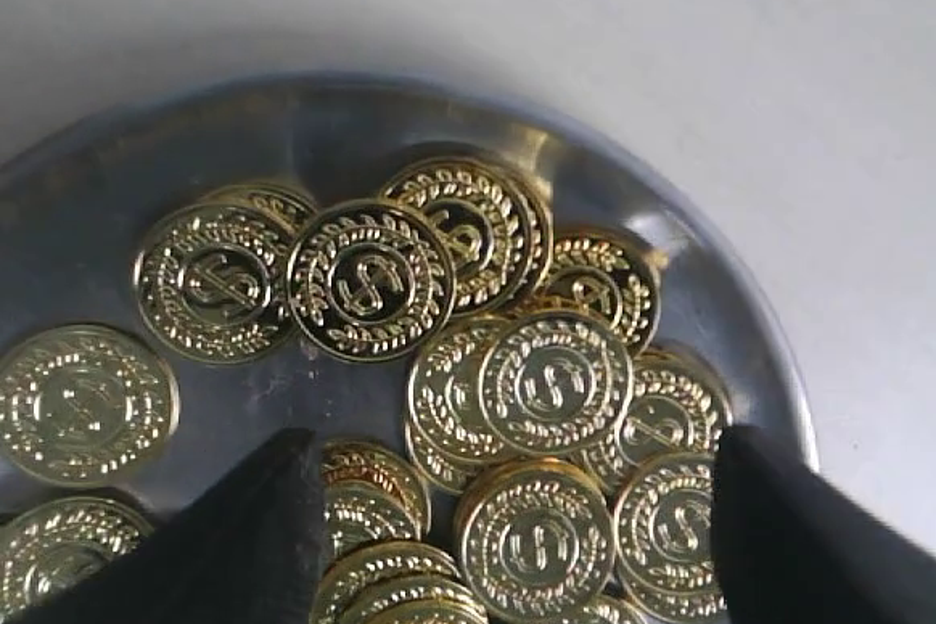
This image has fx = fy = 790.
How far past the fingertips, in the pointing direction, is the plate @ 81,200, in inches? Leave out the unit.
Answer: 1.8
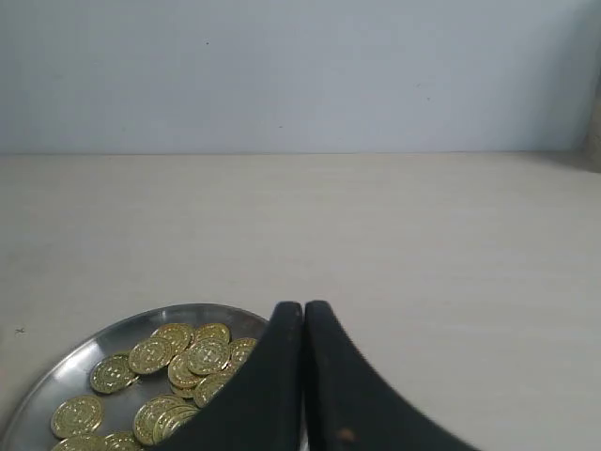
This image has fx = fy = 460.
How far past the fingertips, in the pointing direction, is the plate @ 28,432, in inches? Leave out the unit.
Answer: 5.3
